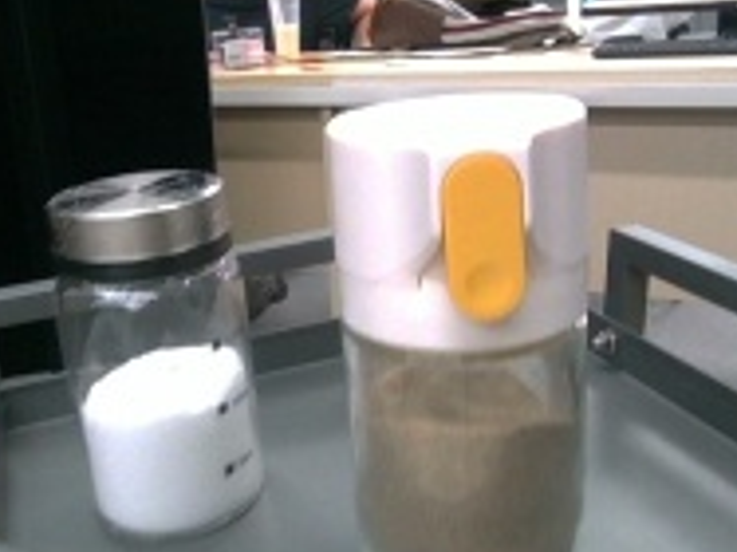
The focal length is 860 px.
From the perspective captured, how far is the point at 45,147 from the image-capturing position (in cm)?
140.4

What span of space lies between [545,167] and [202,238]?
10.4 centimetres

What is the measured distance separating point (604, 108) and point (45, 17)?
3.336 feet

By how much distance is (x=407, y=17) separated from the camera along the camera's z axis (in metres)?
2.11

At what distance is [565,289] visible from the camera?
177 millimetres

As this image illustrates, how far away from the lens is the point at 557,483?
19.8 cm

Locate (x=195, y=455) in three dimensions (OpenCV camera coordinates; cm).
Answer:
(-5.0, 5.1, 24.3)

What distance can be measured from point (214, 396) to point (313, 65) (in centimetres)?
184.5

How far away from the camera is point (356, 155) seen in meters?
0.17

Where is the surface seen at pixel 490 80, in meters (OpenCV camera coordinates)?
(0.235, -0.384, 1.706)

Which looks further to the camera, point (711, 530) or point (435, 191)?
point (711, 530)

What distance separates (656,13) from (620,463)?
1.93 m

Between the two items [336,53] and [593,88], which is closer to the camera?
[593,88]

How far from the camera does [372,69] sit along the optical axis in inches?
71.78

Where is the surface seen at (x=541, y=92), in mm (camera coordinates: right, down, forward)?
(328, -353, 1681)

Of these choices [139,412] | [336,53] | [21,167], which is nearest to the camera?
[139,412]

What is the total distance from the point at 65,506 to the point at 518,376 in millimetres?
154

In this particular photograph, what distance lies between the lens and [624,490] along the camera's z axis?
10.39 inches

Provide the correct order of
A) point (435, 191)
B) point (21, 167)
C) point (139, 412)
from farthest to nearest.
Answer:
point (21, 167) → point (139, 412) → point (435, 191)

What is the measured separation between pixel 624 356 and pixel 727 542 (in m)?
0.10

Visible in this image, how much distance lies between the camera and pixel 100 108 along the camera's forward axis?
54.27 inches

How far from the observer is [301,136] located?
1846 millimetres

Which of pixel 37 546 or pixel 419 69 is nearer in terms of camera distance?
pixel 37 546
